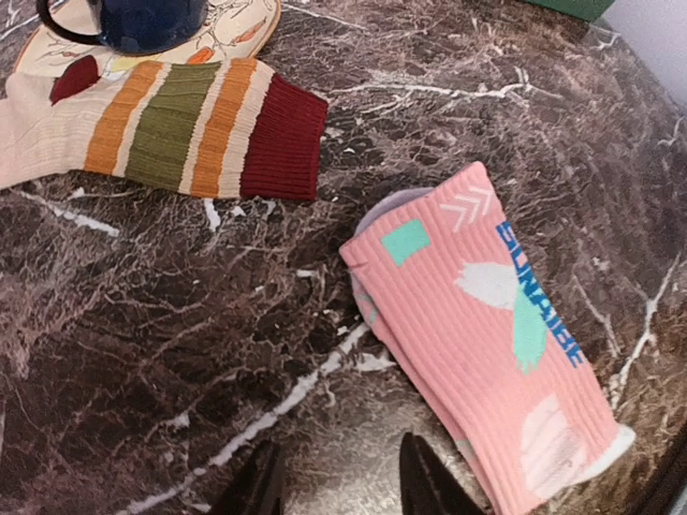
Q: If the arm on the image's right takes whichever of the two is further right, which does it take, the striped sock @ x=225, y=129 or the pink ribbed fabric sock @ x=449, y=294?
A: The pink ribbed fabric sock.
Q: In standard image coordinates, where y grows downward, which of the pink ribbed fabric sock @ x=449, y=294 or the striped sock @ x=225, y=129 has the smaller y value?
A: The striped sock.
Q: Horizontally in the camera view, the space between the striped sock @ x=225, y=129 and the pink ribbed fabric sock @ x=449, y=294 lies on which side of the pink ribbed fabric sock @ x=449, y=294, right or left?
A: Left.
